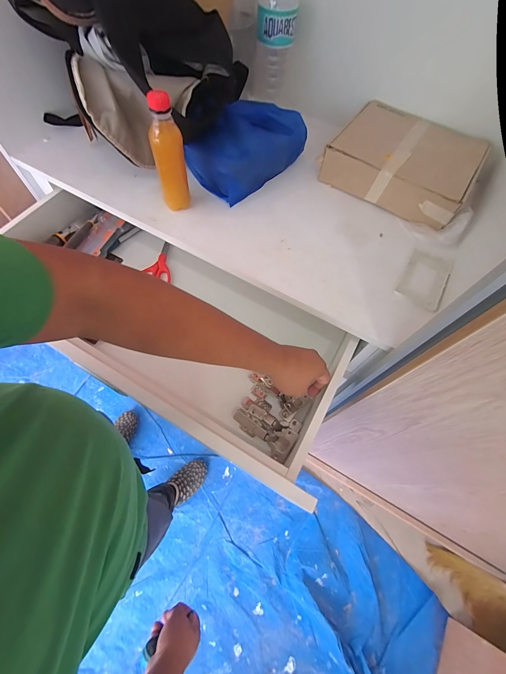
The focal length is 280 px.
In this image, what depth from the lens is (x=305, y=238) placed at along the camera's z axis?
52.4cm

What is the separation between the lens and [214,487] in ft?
3.835

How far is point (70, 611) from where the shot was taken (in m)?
0.197

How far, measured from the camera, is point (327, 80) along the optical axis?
1.985 ft

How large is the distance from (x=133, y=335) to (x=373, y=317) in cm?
34.9

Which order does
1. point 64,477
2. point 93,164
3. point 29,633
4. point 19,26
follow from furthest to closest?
1. point 93,164
2. point 19,26
3. point 64,477
4. point 29,633

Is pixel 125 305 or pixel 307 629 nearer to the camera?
pixel 125 305

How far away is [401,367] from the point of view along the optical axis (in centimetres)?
38.6

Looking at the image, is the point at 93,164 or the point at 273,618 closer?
the point at 93,164

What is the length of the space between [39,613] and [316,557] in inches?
46.26

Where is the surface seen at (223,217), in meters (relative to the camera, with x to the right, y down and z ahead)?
(-0.055, -0.227, 0.538)

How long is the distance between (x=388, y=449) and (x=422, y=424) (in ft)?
0.672

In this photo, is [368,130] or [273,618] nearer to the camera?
[368,130]

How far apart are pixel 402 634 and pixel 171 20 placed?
68.34 inches

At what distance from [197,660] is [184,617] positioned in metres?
0.686

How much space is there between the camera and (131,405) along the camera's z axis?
129.5cm

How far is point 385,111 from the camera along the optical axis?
587 millimetres

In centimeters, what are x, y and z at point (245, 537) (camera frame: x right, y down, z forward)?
(-3.0, 78.2, 110.5)

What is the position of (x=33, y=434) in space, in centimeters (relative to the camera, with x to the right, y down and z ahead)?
(-18.6, 8.3, 24.1)

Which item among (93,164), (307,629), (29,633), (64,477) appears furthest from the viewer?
(307,629)

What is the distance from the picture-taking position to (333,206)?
0.566m

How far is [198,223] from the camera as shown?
1.735ft

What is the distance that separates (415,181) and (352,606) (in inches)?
52.47
